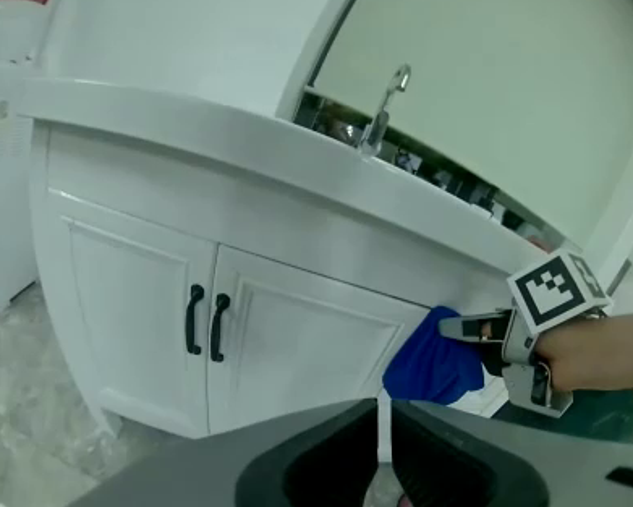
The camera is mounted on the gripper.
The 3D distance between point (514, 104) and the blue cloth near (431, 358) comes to 38.0 inches.
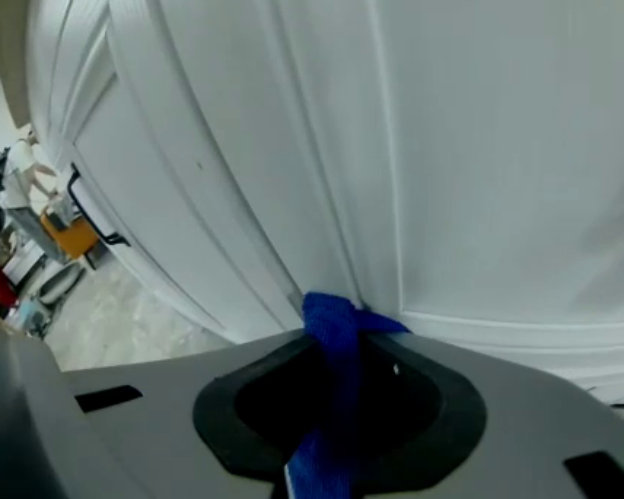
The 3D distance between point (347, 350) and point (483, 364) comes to 2.2 inches.
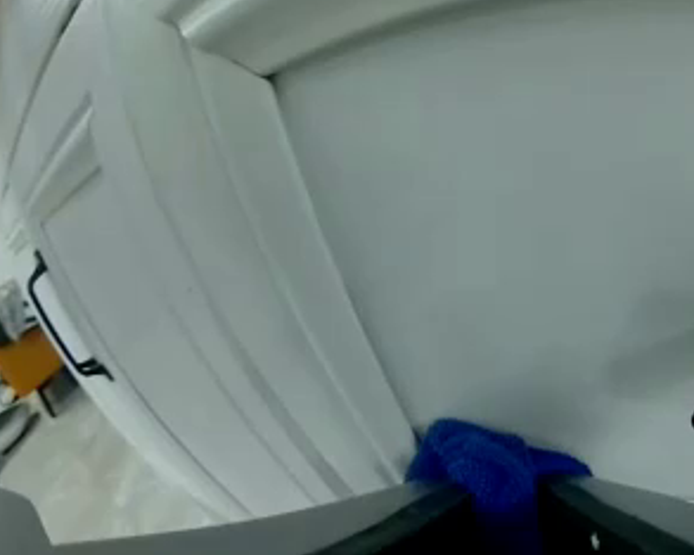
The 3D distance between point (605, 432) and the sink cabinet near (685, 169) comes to 2.4 inches.
